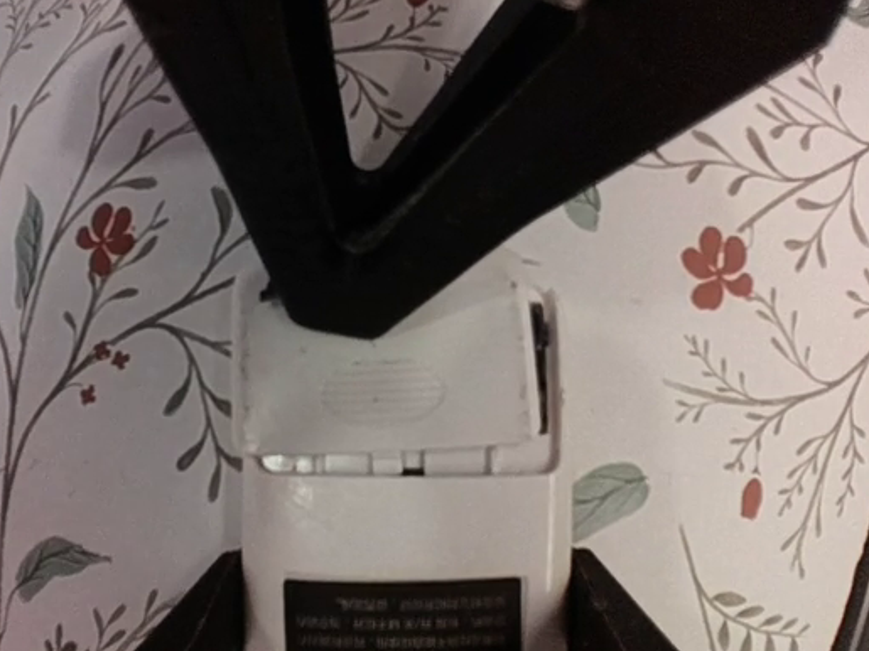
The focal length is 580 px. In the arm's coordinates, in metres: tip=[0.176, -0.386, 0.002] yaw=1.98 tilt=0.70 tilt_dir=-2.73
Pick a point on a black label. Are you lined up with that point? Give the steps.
Black label: at (434, 629)
Spot straight below the gripper: (403, 580)
Gap right in the picture ~ 0.005 m
Gap up in the picture ~ -0.004 m
Picture right, in the arm's axes = (cos(yaw), sin(yaw)) = (cos(1.98), sin(1.98)) = (-0.398, 0.917)
Picture up, in the arm's axes = (-sin(yaw), cos(yaw)) = (-0.917, -0.398)
Move = gap right * picture right + gap up * picture up = 0.005 * (-0.398, 0.917) + (-0.004) * (-0.917, -0.398) = (0.002, 0.006) m
Target = tip + move = (0.176, -0.386) + (0.002, 0.006) = (0.178, -0.380) m
Length of the move = sqrt(0.002**2 + 0.006**2) = 0.006 m
Lined up (within 0.02 m)? 0.006 < 0.02, so yes
